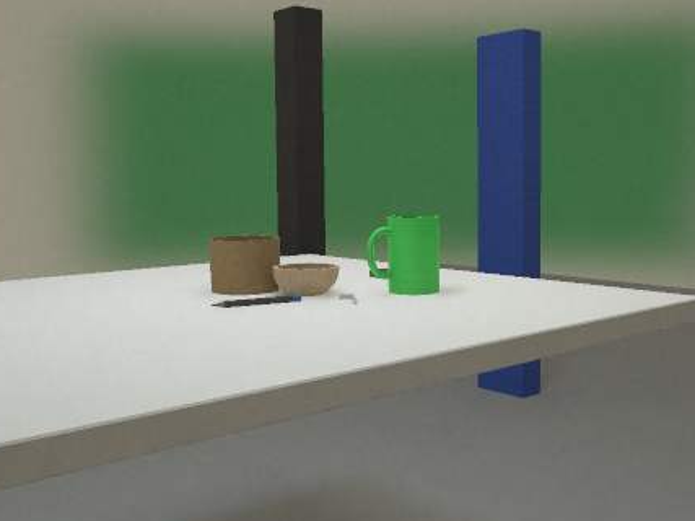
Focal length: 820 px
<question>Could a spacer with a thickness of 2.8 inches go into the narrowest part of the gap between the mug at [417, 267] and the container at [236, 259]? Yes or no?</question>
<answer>Yes</answer>
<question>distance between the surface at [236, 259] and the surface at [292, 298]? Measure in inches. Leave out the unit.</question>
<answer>4.6</answer>
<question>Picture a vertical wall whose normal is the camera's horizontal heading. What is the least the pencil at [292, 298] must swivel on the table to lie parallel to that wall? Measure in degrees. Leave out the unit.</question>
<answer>26</answer>
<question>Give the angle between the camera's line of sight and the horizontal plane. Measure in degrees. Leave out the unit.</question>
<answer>6</answer>
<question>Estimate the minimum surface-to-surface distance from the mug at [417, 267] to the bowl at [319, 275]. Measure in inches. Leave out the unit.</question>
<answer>1.6</answer>
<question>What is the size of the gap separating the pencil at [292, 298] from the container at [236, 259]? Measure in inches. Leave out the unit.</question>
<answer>3.4</answer>
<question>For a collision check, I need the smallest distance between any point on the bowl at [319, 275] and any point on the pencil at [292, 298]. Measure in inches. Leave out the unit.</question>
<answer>1.1</answer>
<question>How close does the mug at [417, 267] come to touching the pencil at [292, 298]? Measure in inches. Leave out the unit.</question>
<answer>4.3</answer>
